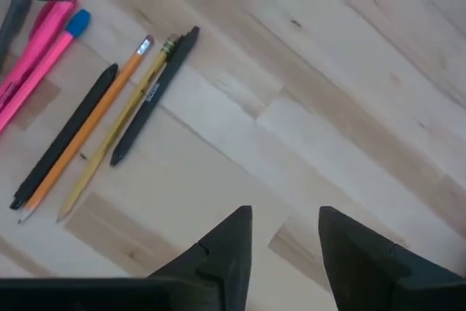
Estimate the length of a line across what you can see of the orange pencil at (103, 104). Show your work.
Physical span ≈ 19.3 cm
Opposite edges: (19, 223), (151, 38)
Apparent span = √((151 − 19)² + (223 − 38)²) = 227 px
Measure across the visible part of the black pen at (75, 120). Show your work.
Physical span ≈ 14.5 cm
Opposite edges: (12, 208), (117, 65)
Apparent span = √((117 − 12)² + (208 − 65)²) = 177 px
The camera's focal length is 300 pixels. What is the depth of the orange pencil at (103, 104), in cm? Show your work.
Distance from the camera = focal length × physical span / apparent span = 300 × 19.3 / 227 = 25.5 cm
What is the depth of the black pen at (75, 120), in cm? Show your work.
Distance from the camera = focal length × physical span / apparent span = 300 × 14.5 / 177 = 24.6 cm
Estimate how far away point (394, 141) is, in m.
0.309
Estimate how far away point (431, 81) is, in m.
0.320
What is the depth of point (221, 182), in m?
0.275
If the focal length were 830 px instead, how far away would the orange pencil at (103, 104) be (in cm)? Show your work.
Distance from the camera = focal length × physical span / apparent span = 830 × 19.3 / 227 = 70.6 cm
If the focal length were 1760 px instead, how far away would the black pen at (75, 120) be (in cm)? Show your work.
Distance from the camera = focal length × physical span / apparent span = 1760 × 14.5 / 177 = 144.2 cm
